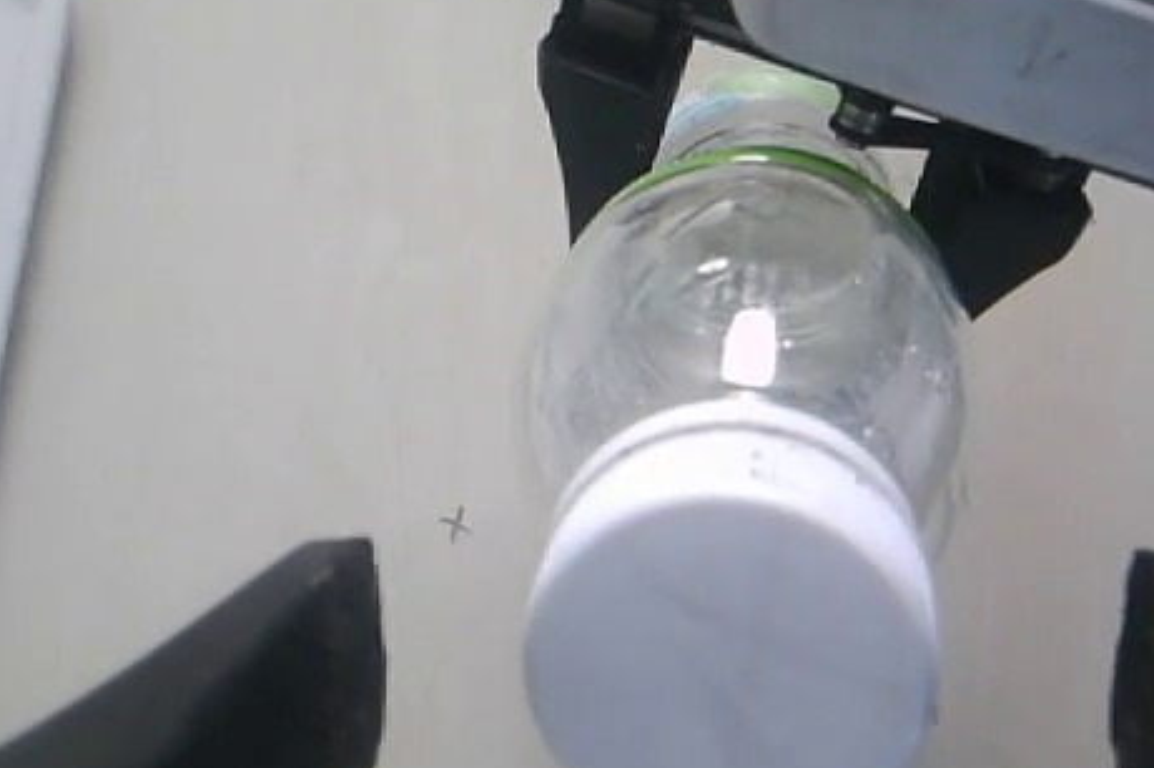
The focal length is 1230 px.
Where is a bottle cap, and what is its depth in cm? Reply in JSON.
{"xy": [736, 628], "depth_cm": 12.2}
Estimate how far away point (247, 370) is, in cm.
34.6
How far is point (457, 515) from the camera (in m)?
0.356
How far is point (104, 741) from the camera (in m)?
0.080
